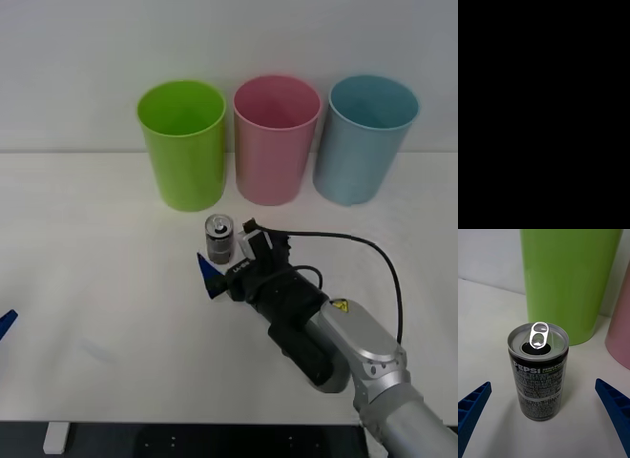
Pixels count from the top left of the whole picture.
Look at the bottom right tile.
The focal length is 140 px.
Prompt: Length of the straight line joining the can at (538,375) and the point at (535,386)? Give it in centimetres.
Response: 1.6 centimeters

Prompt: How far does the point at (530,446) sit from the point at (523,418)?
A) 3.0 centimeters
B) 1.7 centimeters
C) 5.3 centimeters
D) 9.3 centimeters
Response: A) 3.0 centimeters

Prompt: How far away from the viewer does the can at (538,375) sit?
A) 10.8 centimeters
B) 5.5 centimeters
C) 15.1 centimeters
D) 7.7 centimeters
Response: A) 10.8 centimeters

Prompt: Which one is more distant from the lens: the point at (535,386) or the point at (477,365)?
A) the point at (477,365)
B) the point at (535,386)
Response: A) the point at (477,365)

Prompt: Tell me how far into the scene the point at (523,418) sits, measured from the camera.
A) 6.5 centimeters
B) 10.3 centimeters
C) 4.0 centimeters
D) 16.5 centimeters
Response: D) 16.5 centimeters

